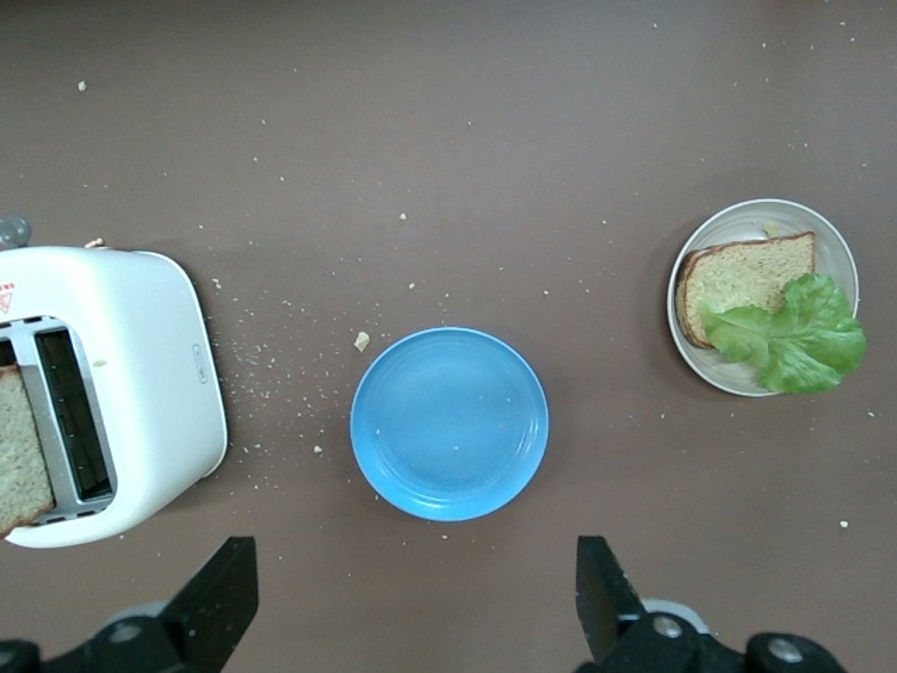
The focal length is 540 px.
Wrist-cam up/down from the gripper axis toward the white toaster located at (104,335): Up.
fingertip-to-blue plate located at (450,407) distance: 39.3 centimeters.
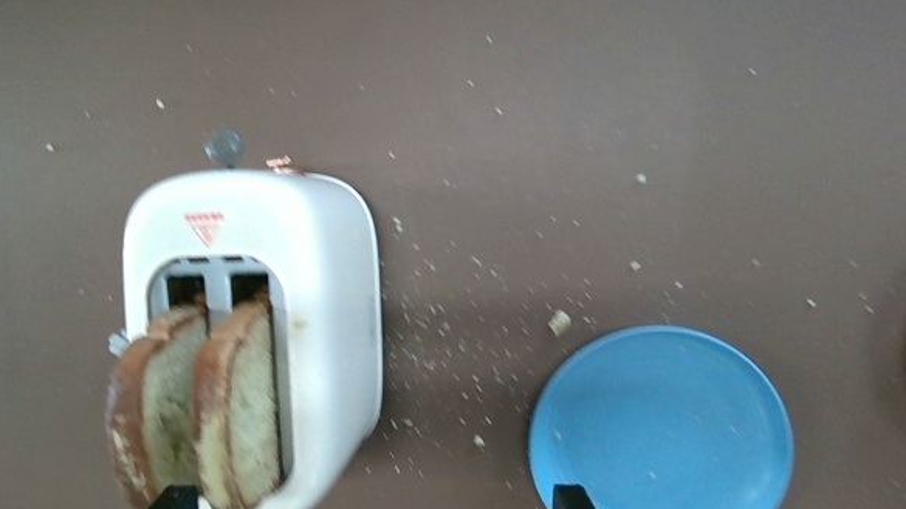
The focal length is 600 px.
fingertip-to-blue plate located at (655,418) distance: 38.3 centimeters.
